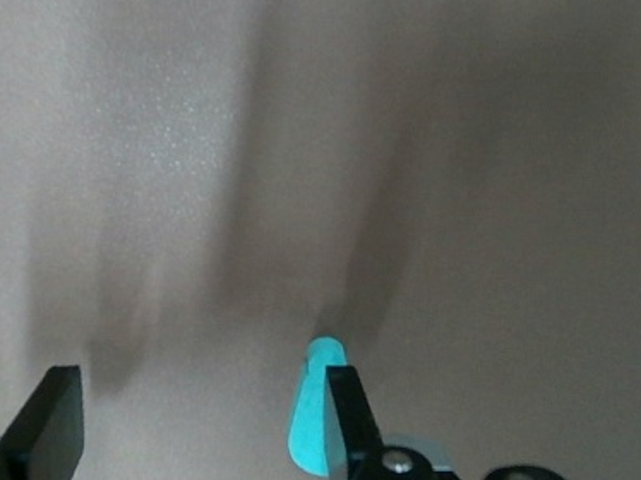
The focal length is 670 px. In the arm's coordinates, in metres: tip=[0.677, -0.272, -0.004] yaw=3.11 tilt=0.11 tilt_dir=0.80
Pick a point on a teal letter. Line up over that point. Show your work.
Teal letter: at (307, 414)
Spot straight below the gripper: (204, 385)
Offset right in the image ~ 0.026 m
Offset up in the image ~ -0.004 m
Image right, in the arm's axes = (cos(yaw), sin(yaw)) = (cos(3.11), sin(3.11)) = (-1.000, 0.032)
Image up, in the arm's axes = (-sin(yaw), cos(yaw)) = (-0.032, -1.000)
Move = offset right * image right + offset up * image up = 0.026 * (-1.000, 0.032) + (-0.004) * (-0.032, -1.000) = (-0.026, 0.005) m
Target = tip + move = (0.677, -0.272) + (-0.026, 0.005) = (0.651, -0.267) m
Distance to move = sqrt((-0.026)**2 + 0.005**2) = 0.026 m
Lined up to begin with (within 0.02 m)? 0.026 >= 0.02, so no
